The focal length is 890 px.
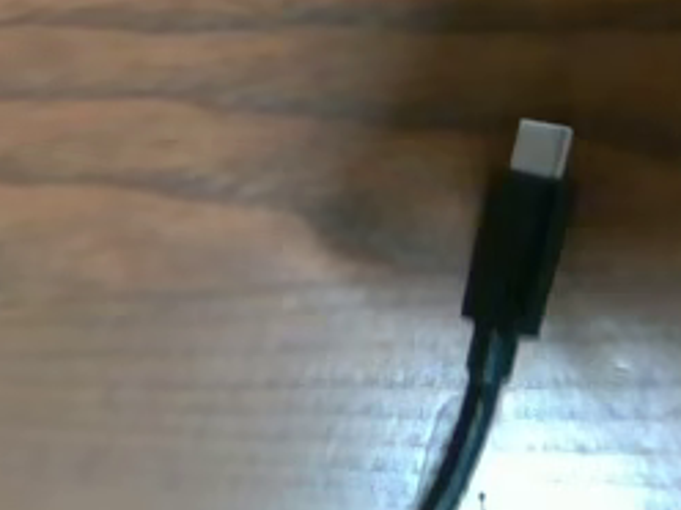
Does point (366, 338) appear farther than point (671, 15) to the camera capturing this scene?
Yes

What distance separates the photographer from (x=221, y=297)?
14.8 centimetres

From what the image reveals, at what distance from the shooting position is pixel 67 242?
0.15 metres

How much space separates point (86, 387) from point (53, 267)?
23 mm

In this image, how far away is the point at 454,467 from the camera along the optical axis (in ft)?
0.46

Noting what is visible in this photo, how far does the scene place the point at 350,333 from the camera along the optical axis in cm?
14.2

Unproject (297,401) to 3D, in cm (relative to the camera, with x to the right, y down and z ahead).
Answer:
(-0.7, 2.4, 14.7)

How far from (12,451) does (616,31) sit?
0.13 m

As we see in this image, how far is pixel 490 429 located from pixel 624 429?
19 mm

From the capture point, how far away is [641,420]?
13.1 cm

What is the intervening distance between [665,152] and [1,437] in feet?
0.42

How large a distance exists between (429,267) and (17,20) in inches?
3.22

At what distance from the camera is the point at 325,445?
0.484 ft

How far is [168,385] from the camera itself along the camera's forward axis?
155 millimetres

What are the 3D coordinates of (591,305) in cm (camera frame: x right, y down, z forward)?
(3.6, 0.7, 13.0)

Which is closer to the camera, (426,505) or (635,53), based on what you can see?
(635,53)

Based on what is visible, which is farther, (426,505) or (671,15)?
(426,505)

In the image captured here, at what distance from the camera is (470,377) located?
13.7 centimetres

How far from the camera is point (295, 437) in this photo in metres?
0.15

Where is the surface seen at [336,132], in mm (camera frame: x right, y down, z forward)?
(-1, -19, 137)
